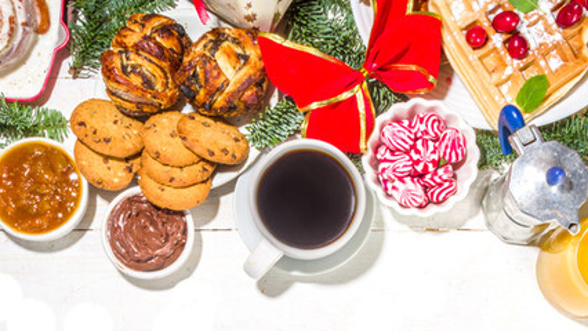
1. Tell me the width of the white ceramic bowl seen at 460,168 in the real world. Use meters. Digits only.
0.090
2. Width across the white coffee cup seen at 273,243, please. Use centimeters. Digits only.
9.0
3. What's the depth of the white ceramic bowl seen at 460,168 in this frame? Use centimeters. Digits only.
67.2
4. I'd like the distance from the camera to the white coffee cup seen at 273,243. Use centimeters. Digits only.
61.1
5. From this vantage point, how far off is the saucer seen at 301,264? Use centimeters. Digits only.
66.4
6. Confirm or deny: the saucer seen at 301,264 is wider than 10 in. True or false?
false
